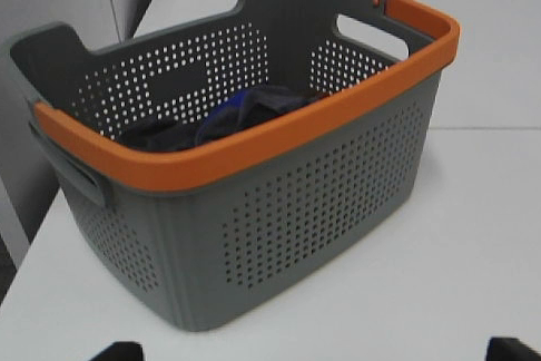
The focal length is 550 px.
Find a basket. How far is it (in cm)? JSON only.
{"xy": [207, 230], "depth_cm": 40.5}
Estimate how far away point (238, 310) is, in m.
0.495
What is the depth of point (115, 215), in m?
0.428
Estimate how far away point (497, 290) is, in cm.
53.8
